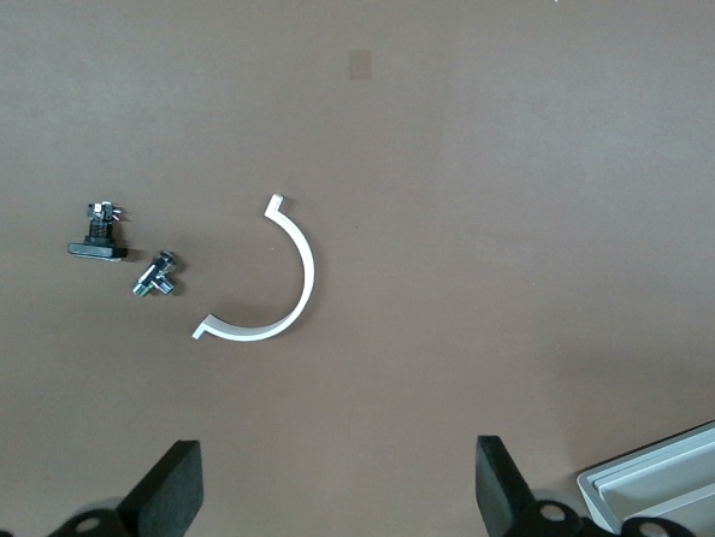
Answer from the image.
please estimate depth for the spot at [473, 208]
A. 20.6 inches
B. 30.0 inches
A. 20.6 inches
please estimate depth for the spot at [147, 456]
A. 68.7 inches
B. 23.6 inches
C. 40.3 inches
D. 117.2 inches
B. 23.6 inches
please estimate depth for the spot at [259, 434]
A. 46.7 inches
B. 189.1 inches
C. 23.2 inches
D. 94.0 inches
C. 23.2 inches
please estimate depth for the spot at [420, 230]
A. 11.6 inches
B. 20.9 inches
B. 20.9 inches
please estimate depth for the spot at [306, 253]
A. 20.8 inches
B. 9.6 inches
A. 20.8 inches
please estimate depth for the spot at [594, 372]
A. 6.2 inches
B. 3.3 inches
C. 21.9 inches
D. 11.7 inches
C. 21.9 inches
